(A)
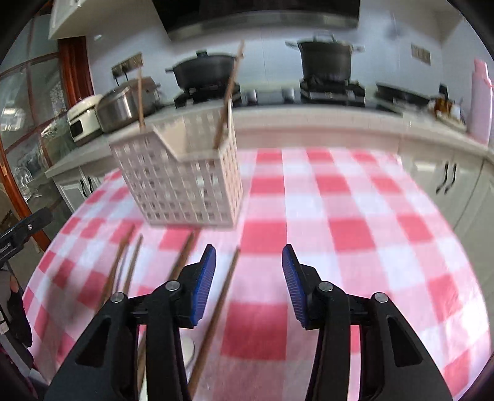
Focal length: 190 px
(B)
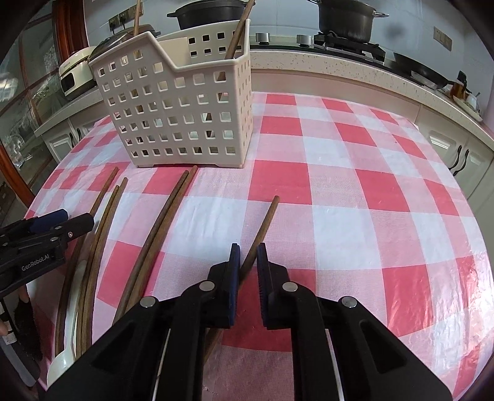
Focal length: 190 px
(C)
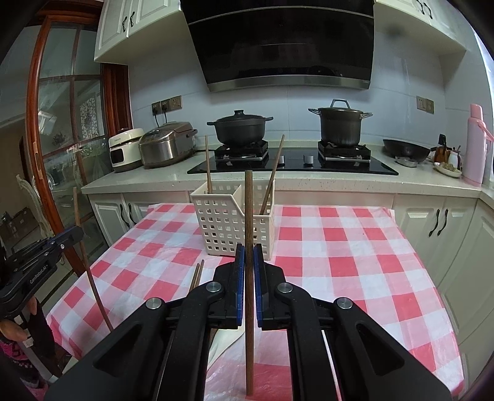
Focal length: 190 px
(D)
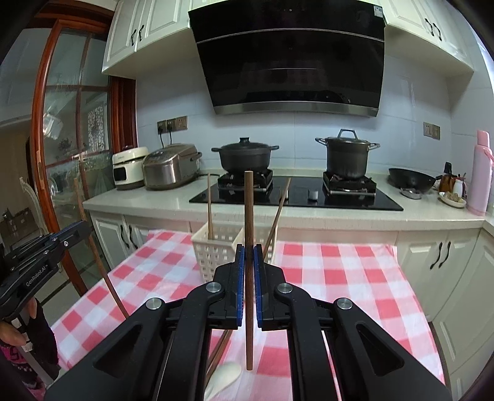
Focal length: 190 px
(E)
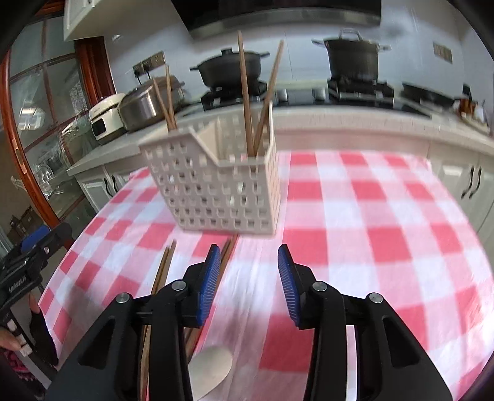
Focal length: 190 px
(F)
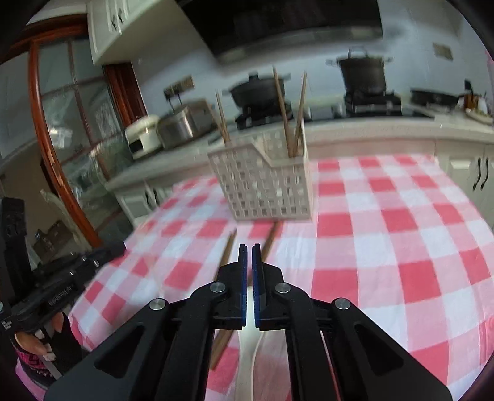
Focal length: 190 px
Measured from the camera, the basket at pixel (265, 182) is 29.2 cm away.
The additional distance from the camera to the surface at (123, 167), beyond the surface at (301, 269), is 110.4 cm.
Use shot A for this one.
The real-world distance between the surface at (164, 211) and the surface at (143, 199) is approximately 3.6 cm.
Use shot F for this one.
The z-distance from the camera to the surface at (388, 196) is 28.8 cm.
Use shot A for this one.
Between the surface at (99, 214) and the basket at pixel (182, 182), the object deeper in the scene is the surface at (99, 214).
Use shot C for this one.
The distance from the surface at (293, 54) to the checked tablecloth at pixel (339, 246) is 89.0 cm.
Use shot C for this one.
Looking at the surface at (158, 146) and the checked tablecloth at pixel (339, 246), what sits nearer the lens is the checked tablecloth at pixel (339, 246).
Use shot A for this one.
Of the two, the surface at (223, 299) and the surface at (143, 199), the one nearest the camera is the surface at (223, 299).
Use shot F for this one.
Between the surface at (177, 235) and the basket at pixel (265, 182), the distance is 22.7 cm.
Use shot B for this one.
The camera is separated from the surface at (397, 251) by 12.2 cm.
